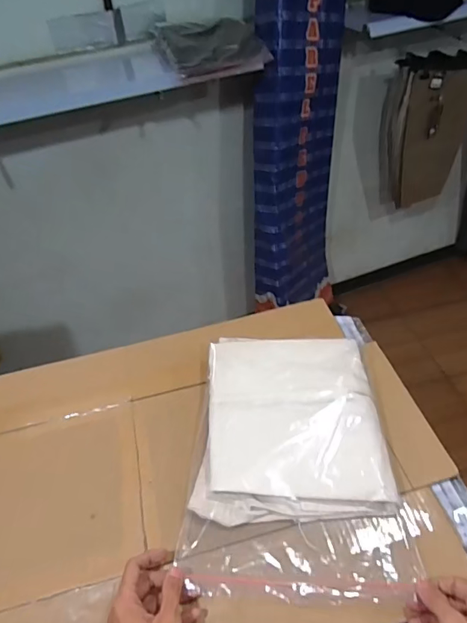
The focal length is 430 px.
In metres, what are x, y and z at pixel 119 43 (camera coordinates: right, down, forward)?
(-0.386, -0.908, 1.456)

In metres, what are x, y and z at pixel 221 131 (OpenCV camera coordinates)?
(-0.046, -0.703, 1.678)

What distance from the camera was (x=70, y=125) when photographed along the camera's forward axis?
1.541 m

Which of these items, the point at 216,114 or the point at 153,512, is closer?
the point at 153,512

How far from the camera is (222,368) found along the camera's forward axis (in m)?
0.684

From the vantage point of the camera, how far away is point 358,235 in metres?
2.094

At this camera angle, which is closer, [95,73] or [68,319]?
[95,73]

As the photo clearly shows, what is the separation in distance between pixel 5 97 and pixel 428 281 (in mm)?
2026

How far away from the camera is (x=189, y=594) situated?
0.508m

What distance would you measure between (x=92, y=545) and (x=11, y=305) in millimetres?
1349

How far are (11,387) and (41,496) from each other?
0.701ft

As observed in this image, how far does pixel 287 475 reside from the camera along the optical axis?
0.576 metres

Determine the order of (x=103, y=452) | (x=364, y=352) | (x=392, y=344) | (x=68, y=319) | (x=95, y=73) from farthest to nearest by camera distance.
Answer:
(x=392, y=344)
(x=68, y=319)
(x=95, y=73)
(x=364, y=352)
(x=103, y=452)

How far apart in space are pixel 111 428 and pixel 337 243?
166.8 cm

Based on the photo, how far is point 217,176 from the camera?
1.765 m

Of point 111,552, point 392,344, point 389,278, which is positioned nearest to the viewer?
point 111,552

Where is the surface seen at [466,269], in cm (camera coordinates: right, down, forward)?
(121.9, -22.2, 224.7)

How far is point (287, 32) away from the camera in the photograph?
4.375 feet

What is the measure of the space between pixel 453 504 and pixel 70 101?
5.252ft

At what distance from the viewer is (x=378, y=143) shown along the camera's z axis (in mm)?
1918

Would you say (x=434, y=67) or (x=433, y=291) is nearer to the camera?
(x=434, y=67)

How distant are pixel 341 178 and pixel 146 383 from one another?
5.229 feet

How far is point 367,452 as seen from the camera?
57.9 centimetres
